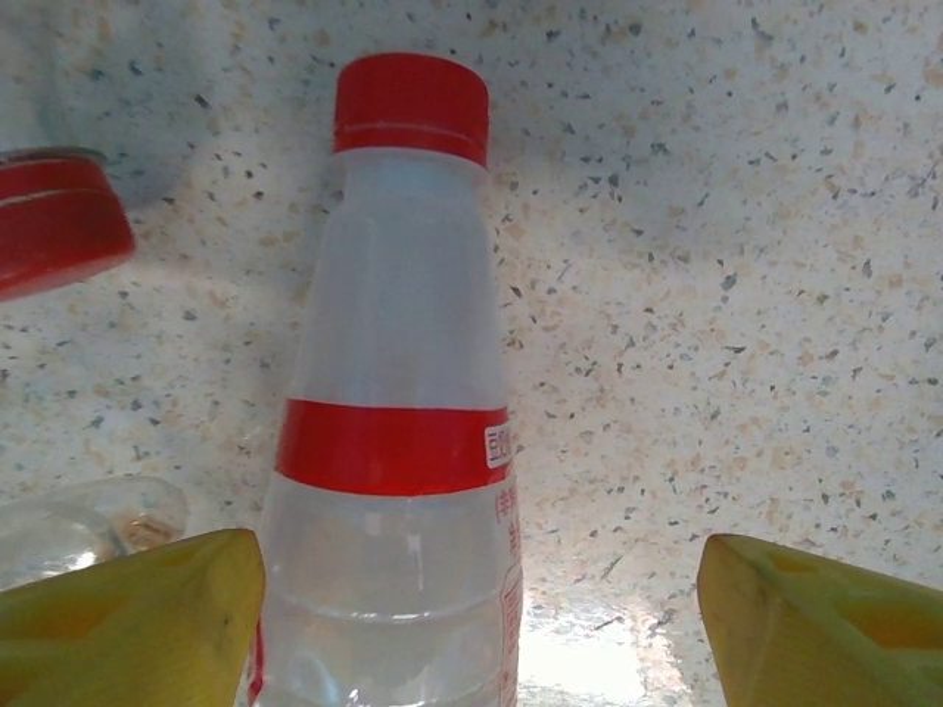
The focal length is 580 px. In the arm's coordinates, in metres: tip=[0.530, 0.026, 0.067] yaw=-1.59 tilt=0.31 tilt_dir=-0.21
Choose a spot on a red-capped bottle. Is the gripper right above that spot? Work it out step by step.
Red-capped bottle: at (391, 442)
Going straight down, the gripper lands at: (477, 545)
Offset right in the image ≈ -0.014 m
Offset up in the image ≈ 0.019 m
Image right, in the arm's axes = (cos(yaw), sin(yaw)) = (cos(-1.59), sin(-1.59)) = (-0.019, -1.000)
Image up, in the arm's axes = (-sin(yaw), cos(yaw)) = (1.000, -0.019)
Move = offset right × image right + offset up × image up = -0.014 × (-0.019, -1.000) + 0.019 × (1.000, -0.019) = (0.019, 0.014) m
Target = tip + move = (0.530, 0.026) + (0.019, 0.014) = (0.549, 0.040) m
Length of the move = √(0.019² + 0.014²) = 0.024 m
Lined up (within 0.02 m)? 0.024 ≥ 0.02, so no
